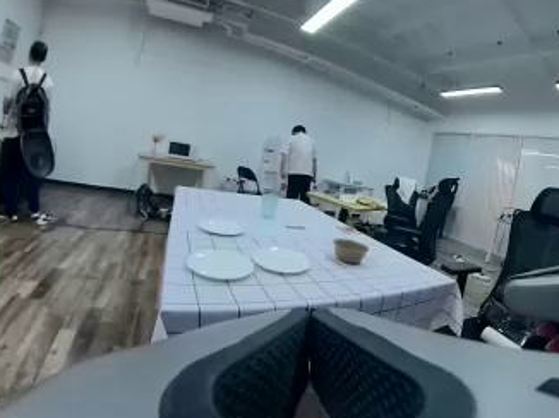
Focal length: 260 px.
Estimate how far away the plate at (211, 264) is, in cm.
58.8
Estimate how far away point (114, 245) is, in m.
1.953
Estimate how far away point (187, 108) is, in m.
3.851
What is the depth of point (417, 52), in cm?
492.5
